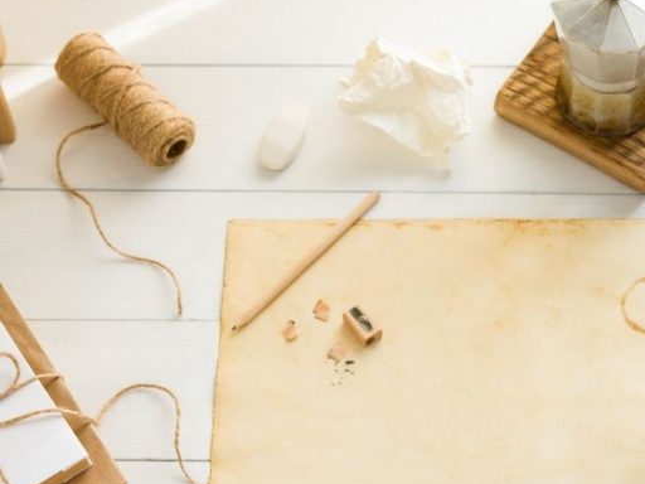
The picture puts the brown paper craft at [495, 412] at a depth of 1.41 meters.
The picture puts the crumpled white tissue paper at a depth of 1.49 meters.
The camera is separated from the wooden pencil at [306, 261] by 1.45 meters.
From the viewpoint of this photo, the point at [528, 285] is 1.45 meters away.
